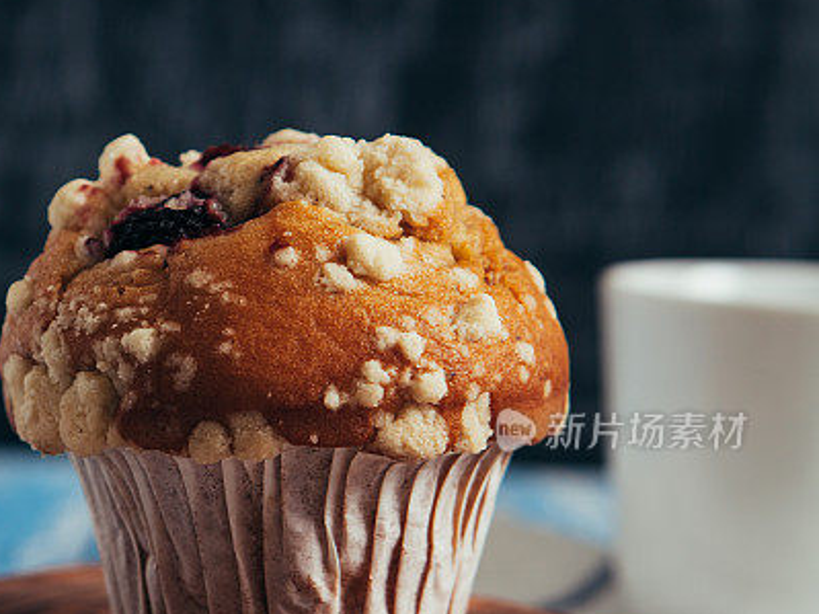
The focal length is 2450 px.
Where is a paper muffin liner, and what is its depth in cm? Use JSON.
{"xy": [290, 567], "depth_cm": 36.5}
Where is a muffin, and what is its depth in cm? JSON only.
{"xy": [282, 401], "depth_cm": 34.5}
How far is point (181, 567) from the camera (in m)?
0.37
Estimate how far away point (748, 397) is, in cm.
43.0
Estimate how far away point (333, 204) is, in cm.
35.9
